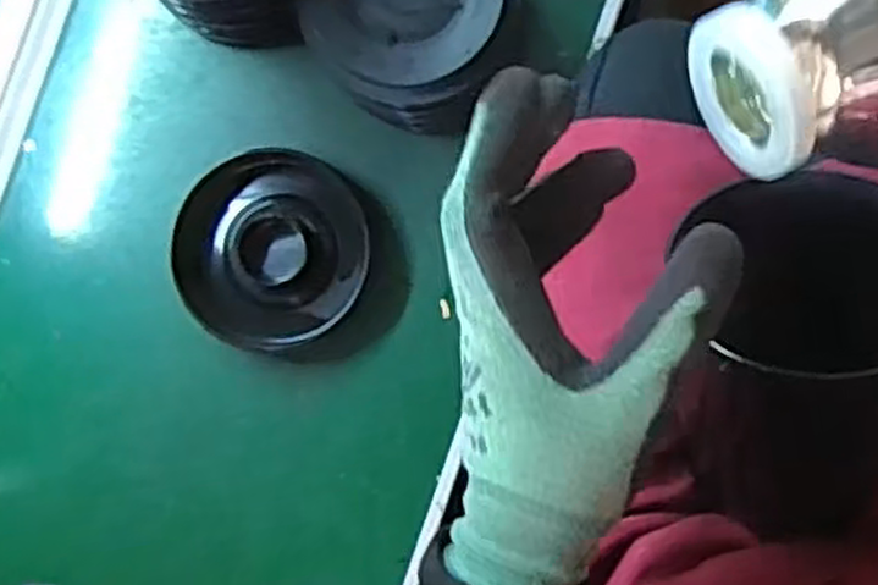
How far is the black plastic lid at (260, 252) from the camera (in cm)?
60.7
